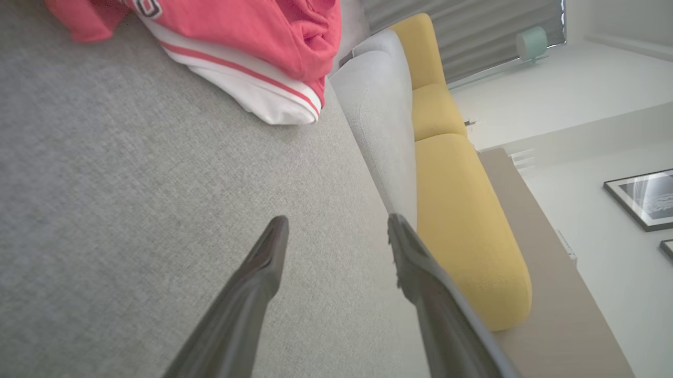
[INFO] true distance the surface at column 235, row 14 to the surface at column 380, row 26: 377 centimeters
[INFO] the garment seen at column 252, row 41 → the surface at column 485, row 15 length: 390 centimeters
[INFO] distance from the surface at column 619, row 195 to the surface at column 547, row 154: 51 centimeters
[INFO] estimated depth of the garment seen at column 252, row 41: 15 centimeters
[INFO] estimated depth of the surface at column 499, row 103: 237 centimeters
